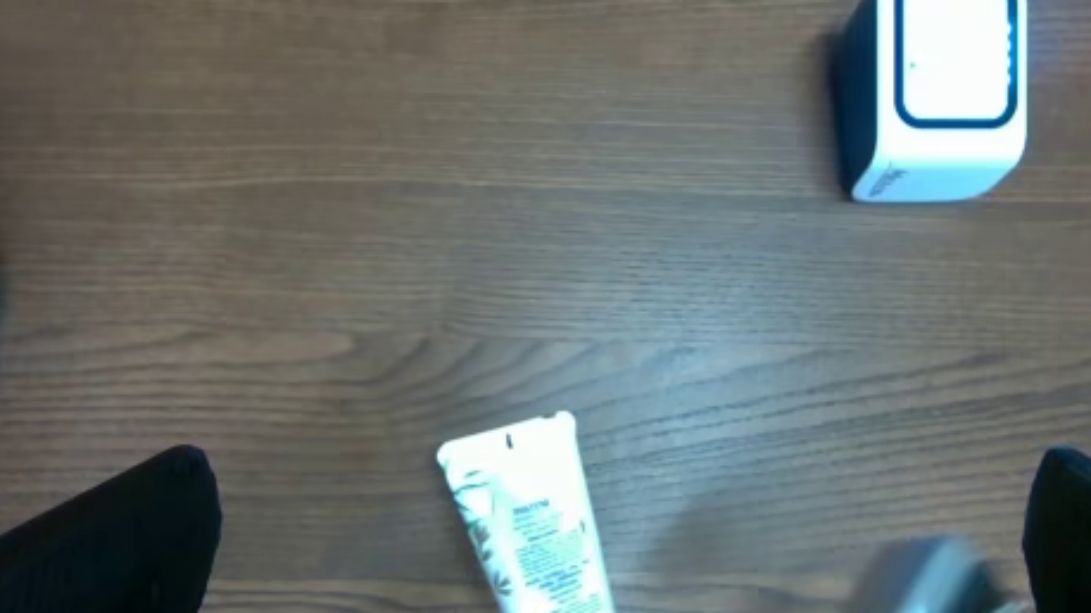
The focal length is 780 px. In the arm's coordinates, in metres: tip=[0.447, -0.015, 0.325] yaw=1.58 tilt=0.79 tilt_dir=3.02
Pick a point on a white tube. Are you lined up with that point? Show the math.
White tube: at (514, 469)
Going straight down, the gripper lands at: (530, 482)
Gap right in the image ≈ -0.008 m
Gap up in the image ≈ 0.006 m
Image right, in the arm's axes = (cos(yaw), sin(yaw)) = (cos(1.58), sin(1.58)) = (-0.009, 1.000)
Image up, in the arm's axes = (-sin(yaw), cos(yaw)) = (-1.000, -0.009)
Move = gap right * image right + gap up * image up = -0.008 * (-0.009, 1.000) + 0.006 * (-1.000, -0.009) = (-0.006, -0.008) m
New position = tip + move = (0.447, -0.015) + (-0.006, -0.008) = (0.441, -0.023) m
Distance to move = sqrt((-0.006)^2 + (-0.008)^2) = 0.010 m
Lined up (within 0.02 m)? 0.010 < 0.02, so yes
